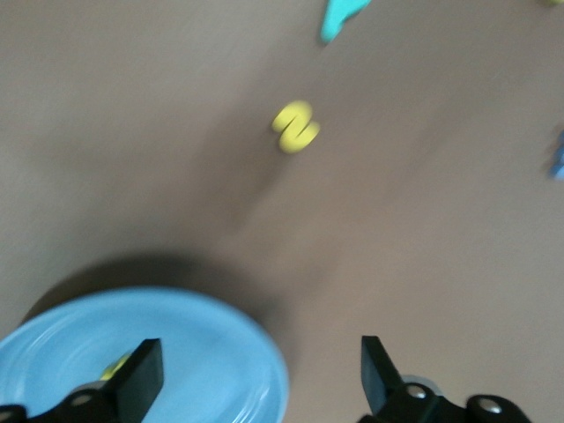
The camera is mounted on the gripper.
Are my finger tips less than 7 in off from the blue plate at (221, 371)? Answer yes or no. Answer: Yes
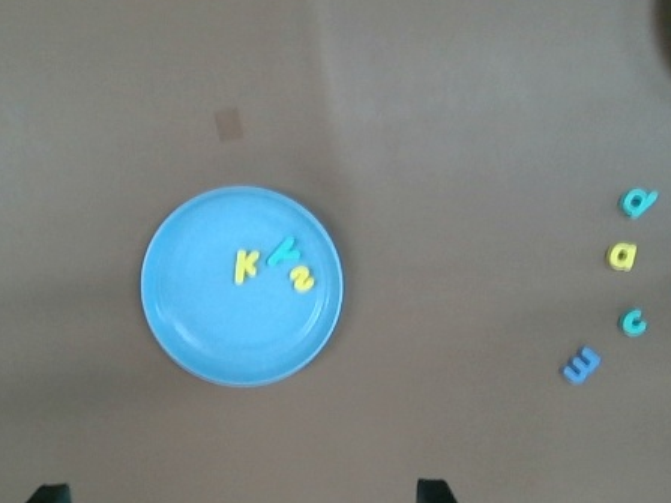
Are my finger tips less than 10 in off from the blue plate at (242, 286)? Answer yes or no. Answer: No
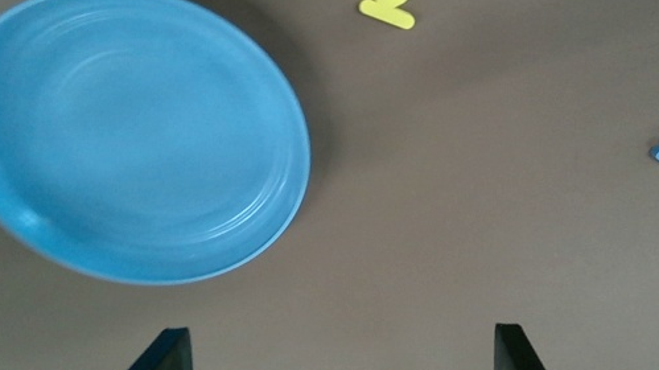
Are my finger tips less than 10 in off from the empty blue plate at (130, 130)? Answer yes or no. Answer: Yes
